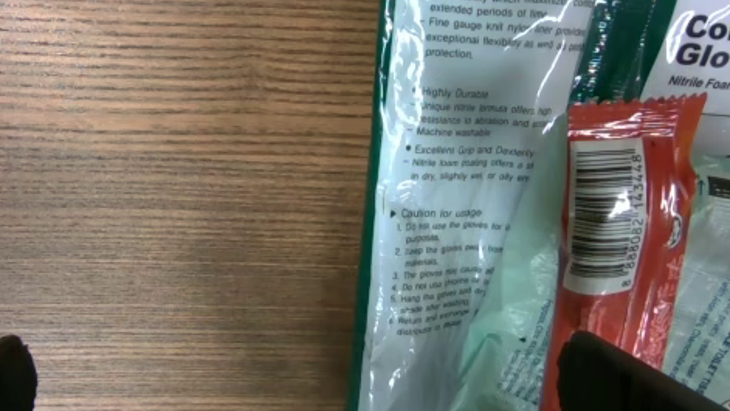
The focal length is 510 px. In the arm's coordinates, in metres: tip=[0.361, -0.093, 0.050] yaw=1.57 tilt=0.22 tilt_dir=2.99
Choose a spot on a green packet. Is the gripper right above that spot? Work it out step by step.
Green packet: at (721, 357)
Spot straight below the gripper: (287, 248)
Offset right in the picture ≈ 0.110 m
Offset up in the picture ≈ -0.015 m
Picture right, in the arm's axes = (cos(yaw), sin(yaw)) = (cos(1.57), sin(1.57)) = (0.001, 1.000)
Picture up, in the arm's axes = (-sin(yaw), cos(yaw)) = (-1.000, 0.001)
Move = offset right · picture right + offset up · picture up = 0.110 · (0.001, 1.000) + (-0.015) · (-1.000, 0.001) = (0.015, 0.110) m
Target = tip + move = (0.361, -0.093) + (0.015, 0.110) = (0.376, 0.017) m
Length of the move = √(0.015² + 0.110²) = 0.111 m
Lined up (within 0.02 m)? 0.111 ≥ 0.02, so no
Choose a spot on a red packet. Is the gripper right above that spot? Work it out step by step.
Red packet: at (631, 176)
Spot straight below the gripper: (287, 248)
Offset right in the picture ≈ 0.068 m
Offset up in the picture ≈ 0.035 m
Picture right, in the arm's axes = (cos(yaw), sin(yaw)) = (cos(1.57), sin(1.57)) = (0.001, 1.000)
Picture up, in the arm's axes = (-sin(yaw), cos(yaw)) = (-1.000, 0.001)
Move = offset right · picture right + offset up · picture up = 0.068 · (0.001, 1.000) + 0.035 · (-1.000, 0.001) = (-0.035, 0.068) m
Target = tip + move = (0.361, -0.093) + (-0.035, 0.068) = (0.326, -0.025) m
Length of the move = √((-0.035)² + 0.068²) = 0.076 m
Lined up (within 0.02 m)? 0.076 ≥ 0.02, so no
